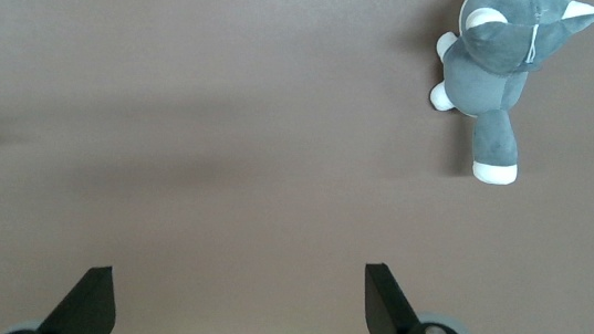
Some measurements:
Query: What width must the gripper clear to close on the ear near (579, 16)? Tell me briefly.
Result: For the ear near (579, 16), the width is 1.4 inches.
Query: Let me check the distance from the husky plush near (517, 20) to the ear near (579, 16). Tell me briefly.
Result: The Euclidean distance from the husky plush near (517, 20) to the ear near (579, 16) measures 2.7 inches.
